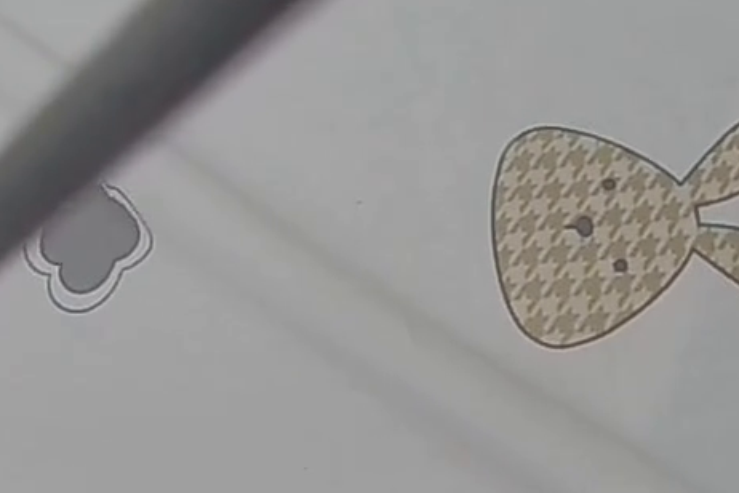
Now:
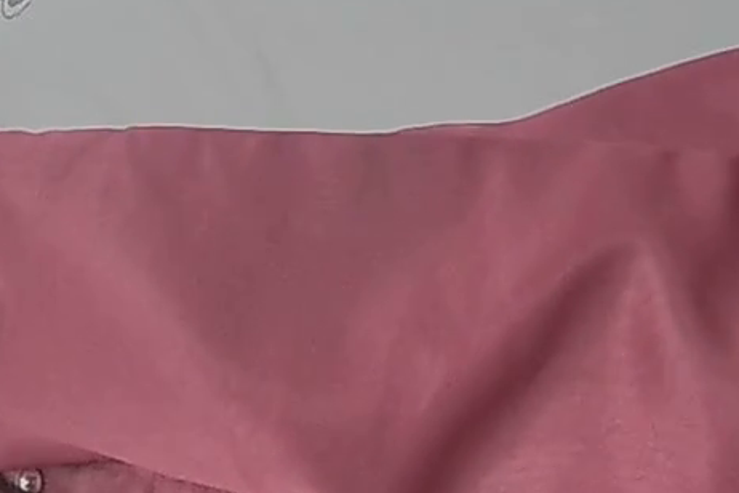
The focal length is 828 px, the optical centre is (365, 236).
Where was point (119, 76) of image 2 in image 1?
out of view
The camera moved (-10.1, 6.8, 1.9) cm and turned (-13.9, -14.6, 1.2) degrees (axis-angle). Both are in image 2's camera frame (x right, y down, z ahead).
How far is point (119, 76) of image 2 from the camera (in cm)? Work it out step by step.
Match in image 1: out of view, so can't triangulate
Estimated depth ≈ 30.9 cm
